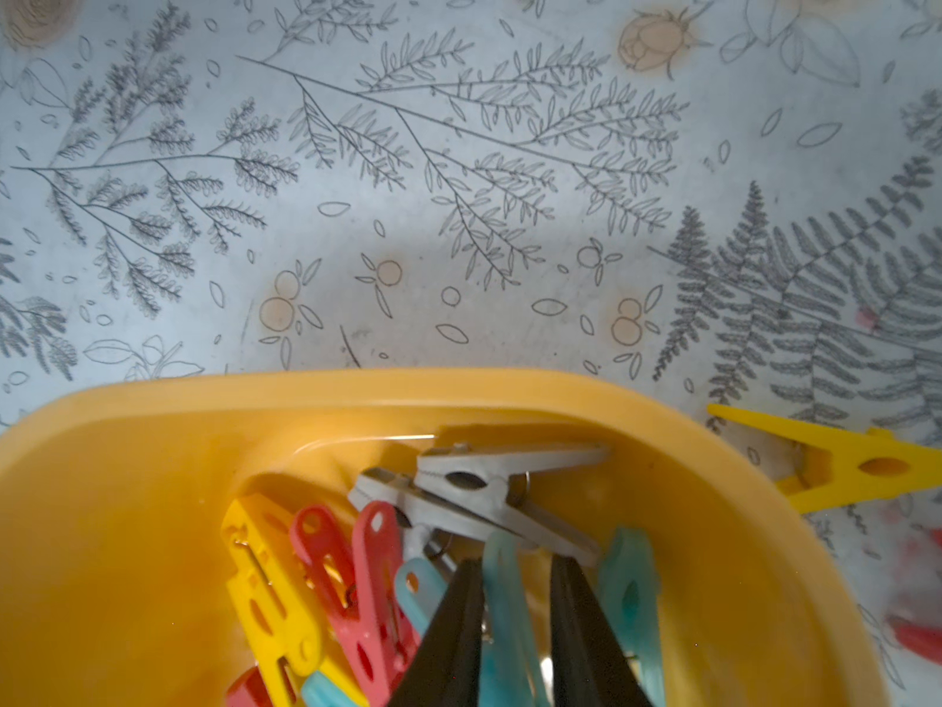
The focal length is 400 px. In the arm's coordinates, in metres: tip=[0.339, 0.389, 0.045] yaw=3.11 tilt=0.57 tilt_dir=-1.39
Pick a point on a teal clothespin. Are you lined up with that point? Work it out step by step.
Teal clothespin: pixel (507, 588)
Going straight down, the gripper lands at: (518, 579)
Offset right in the picture ≈ -0.003 m
Offset up in the picture ≈ 0.000 m
Picture right, in the arm's axes = (cos(yaw), sin(yaw)) = (cos(3.11), sin(3.11)) = (-1.000, 0.032)
Picture up, in the arm's axes = (-sin(yaw), cos(yaw)) = (-0.032, -1.000)
Move = offset right × picture right + offset up × picture up = -0.003 × (-1.000, 0.032) + 0.000 × (-0.032, -1.000) = (0.003, 0.000) m
Target = tip + move = (0.339, 0.389) + (0.003, 0.000) = (0.342, 0.389) m
Length of the move = √(0.003² + 0.000²) = 0.003 m
Lined up (within 0.02 m)? 0.003 < 0.02, so yes
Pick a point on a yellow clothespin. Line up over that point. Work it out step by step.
Yellow clothespin: pixel (843, 465)
Going straight down, the gripper lands at: (518, 579)
Offset right in the picture ≈ 0.081 m
Offset up in the picture ≈ 0.026 m
Picture right, in the arm's axes = (cos(yaw), sin(yaw)) = (cos(3.11), sin(3.11)) = (-1.000, 0.032)
Picture up, in the arm's axes = (-sin(yaw), cos(yaw)) = (-0.032, -1.000)
Move = offset right × picture right + offset up × picture up = 0.081 × (-1.000, 0.032) + 0.026 × (-0.032, -1.000) = (-0.082, -0.023) m
Target = tip + move = (0.339, 0.389) + (-0.082, -0.023) = (0.257, 0.366) m
Length of the move = √((-0.082)² + (-0.023)²) = 0.085 m
Lined up already (within 0.02 m)? 0.085 ≥ 0.02, so no
